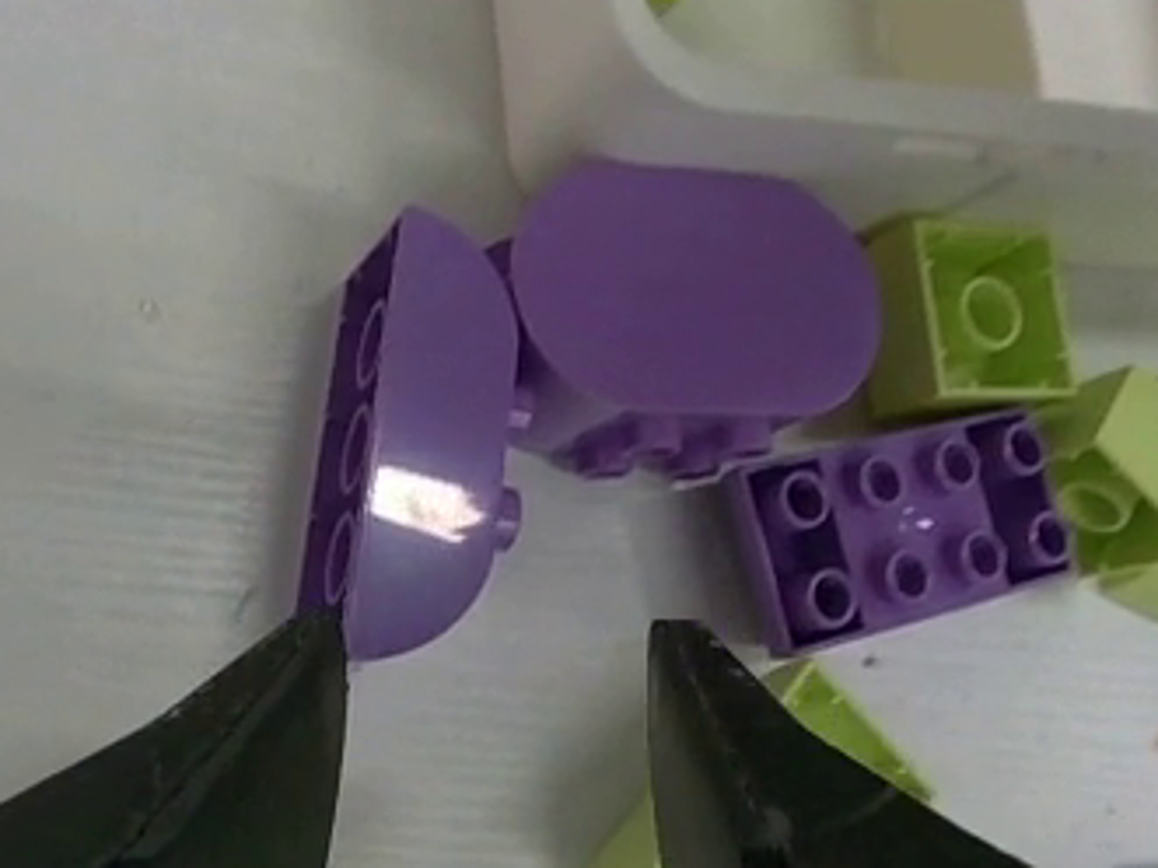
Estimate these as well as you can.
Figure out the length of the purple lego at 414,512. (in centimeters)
Approximately 6.0 centimeters.
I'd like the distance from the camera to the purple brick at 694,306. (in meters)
Approximately 0.206 meters.
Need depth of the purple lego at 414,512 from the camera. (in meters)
Approximately 0.181 meters.
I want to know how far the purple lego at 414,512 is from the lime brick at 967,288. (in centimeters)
Approximately 11.6 centimeters.
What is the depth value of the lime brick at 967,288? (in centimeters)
Approximately 24.2 centimeters.
